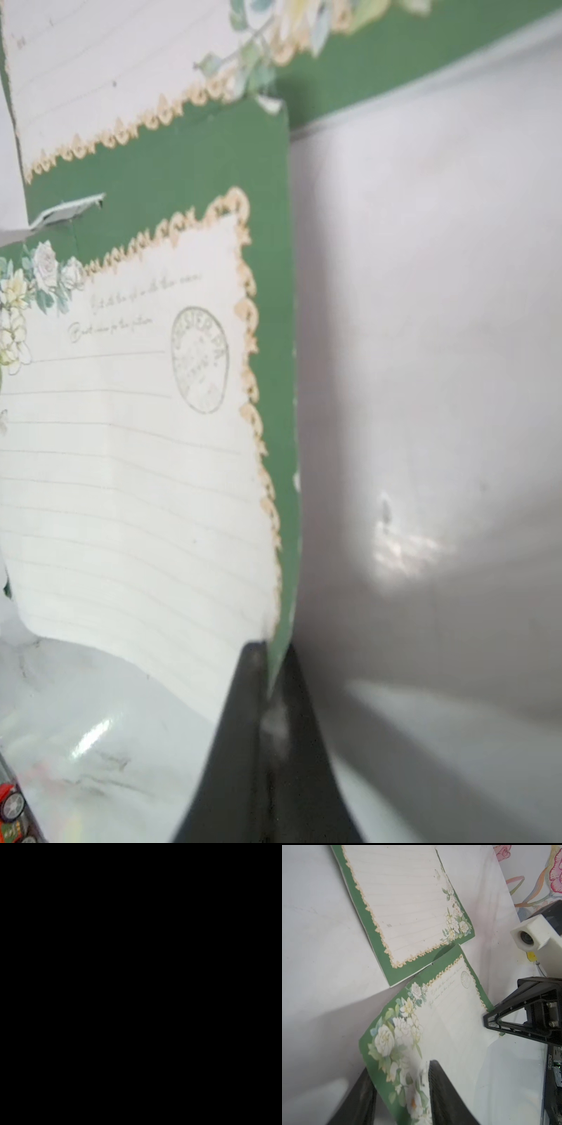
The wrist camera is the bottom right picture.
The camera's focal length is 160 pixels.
| end effector tip to the paper near 449,1019 distance (cm) | 8 |
